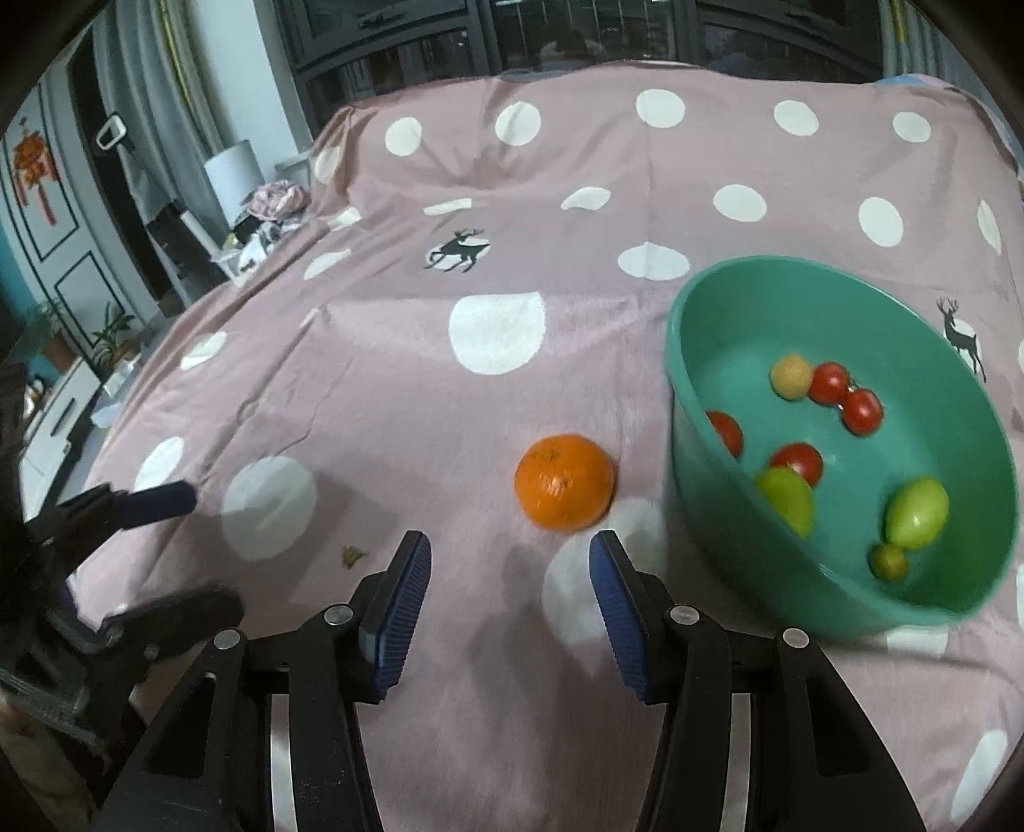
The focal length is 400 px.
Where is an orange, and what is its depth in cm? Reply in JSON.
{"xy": [564, 480], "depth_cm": 15.7}
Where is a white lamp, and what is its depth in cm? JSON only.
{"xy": [234, 170], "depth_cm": 73.5}
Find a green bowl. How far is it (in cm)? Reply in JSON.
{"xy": [832, 595], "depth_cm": 7.7}
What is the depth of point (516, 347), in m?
0.256
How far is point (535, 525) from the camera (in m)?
0.184
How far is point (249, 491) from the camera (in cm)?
21.4
